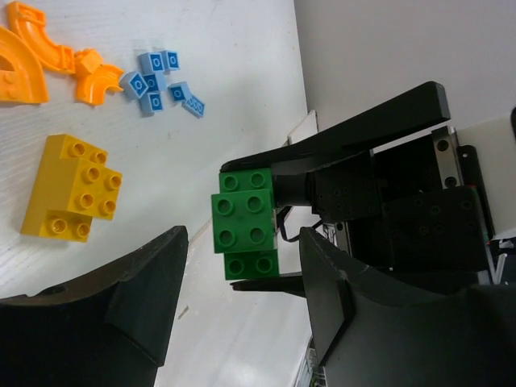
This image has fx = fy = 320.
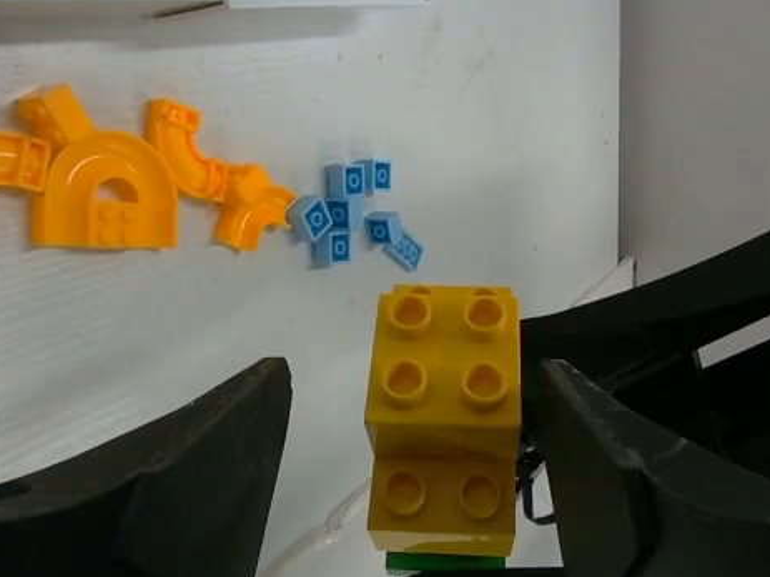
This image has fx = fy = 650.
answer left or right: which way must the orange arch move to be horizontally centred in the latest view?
Right.

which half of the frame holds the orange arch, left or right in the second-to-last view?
Left.

